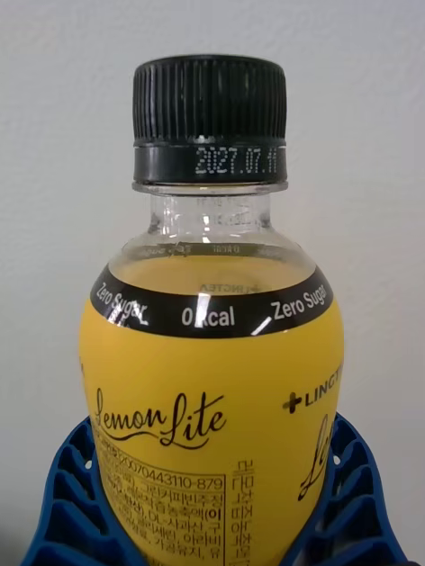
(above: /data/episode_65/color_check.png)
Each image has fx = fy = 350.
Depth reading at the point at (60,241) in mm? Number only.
193

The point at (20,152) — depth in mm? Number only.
184

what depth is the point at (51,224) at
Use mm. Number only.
191

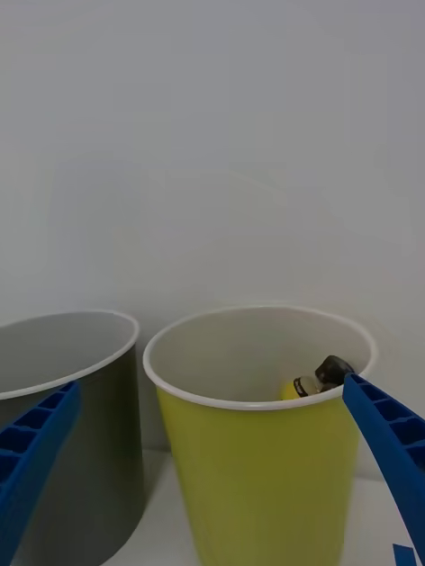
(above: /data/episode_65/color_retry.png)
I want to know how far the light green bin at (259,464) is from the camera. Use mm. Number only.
256

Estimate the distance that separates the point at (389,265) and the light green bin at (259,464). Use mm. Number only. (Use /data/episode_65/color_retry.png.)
249

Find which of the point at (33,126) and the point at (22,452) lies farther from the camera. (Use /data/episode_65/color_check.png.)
point at (22,452)

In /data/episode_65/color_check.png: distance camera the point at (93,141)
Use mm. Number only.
181

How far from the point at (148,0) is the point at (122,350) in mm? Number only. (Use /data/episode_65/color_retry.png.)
365

